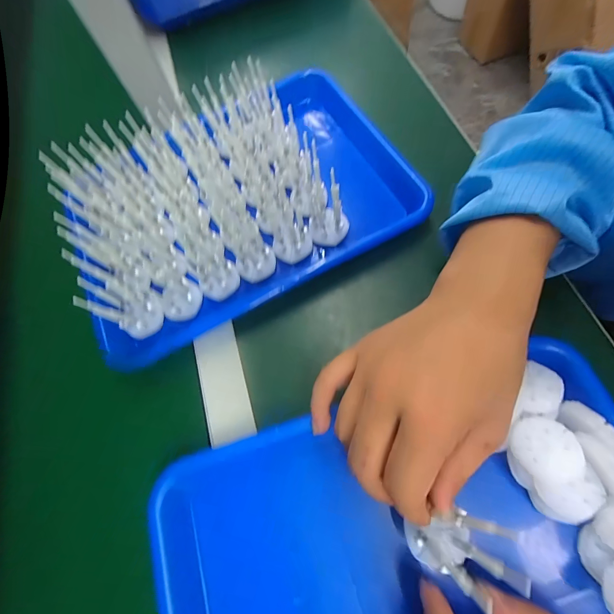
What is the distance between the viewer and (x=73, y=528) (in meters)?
0.471

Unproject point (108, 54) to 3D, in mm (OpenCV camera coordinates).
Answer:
(-197, -252, 315)

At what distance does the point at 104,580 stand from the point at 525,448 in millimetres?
572

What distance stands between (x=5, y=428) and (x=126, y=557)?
10.46 inches

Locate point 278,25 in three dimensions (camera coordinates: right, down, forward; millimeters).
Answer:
(-45, -450, 507)

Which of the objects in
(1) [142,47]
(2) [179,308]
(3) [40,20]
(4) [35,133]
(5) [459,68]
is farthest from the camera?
(5) [459,68]

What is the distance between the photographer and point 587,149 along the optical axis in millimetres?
216

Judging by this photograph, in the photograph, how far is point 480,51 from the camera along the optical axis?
58.94 inches

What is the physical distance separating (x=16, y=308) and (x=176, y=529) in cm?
50.2

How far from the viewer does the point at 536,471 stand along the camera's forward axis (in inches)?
7.93

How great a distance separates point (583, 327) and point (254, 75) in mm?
393

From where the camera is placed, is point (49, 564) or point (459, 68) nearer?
point (49, 564)

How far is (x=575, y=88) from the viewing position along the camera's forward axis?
0.755 ft

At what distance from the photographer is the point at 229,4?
472 millimetres

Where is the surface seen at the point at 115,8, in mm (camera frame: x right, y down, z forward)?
(-181, -281, 298)

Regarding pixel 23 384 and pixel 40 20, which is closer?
pixel 40 20

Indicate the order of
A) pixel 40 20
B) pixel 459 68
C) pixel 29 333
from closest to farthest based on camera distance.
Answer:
1. pixel 40 20
2. pixel 29 333
3. pixel 459 68

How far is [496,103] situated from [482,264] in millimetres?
1480

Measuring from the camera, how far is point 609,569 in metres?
0.194

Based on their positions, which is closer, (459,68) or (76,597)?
(76,597)

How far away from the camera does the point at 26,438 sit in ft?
1.609

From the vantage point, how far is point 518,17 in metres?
1.152

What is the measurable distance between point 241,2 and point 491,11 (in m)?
1.439
